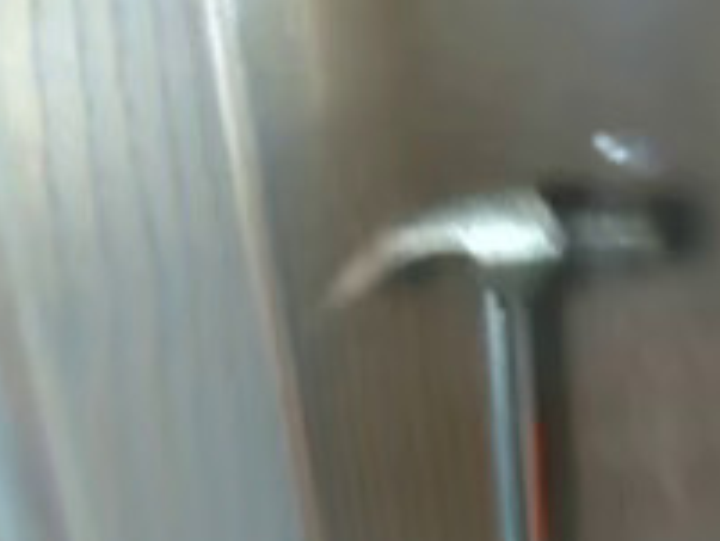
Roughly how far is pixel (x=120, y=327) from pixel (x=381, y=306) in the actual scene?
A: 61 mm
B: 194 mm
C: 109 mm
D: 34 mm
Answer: A
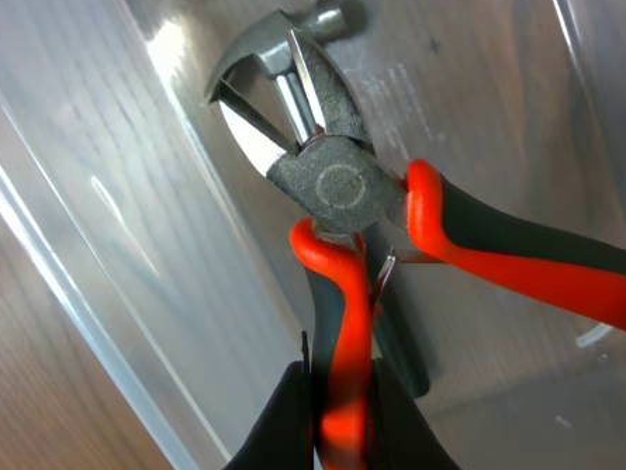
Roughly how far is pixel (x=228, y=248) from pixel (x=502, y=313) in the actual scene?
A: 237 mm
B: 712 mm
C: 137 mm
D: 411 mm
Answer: C
